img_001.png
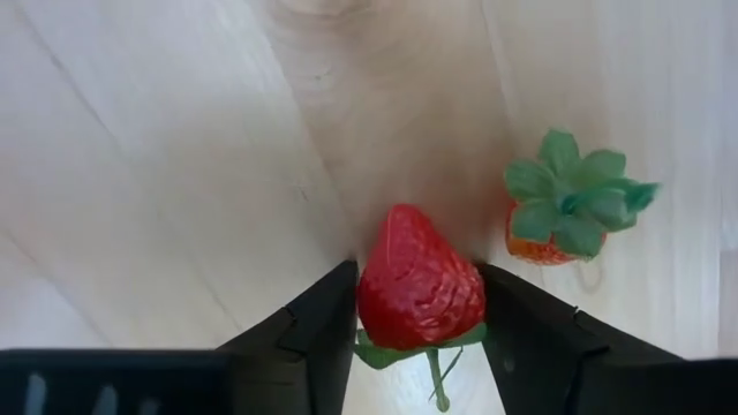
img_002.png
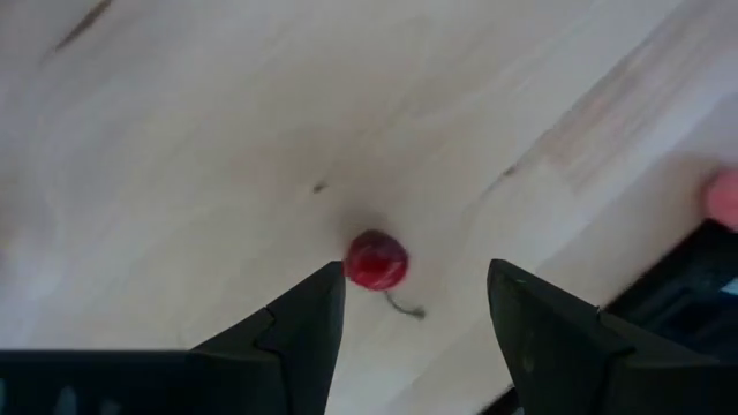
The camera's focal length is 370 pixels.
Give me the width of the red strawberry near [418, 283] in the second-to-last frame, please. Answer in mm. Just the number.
28
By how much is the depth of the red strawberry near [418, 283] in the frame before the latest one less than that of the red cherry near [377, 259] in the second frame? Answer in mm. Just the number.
57
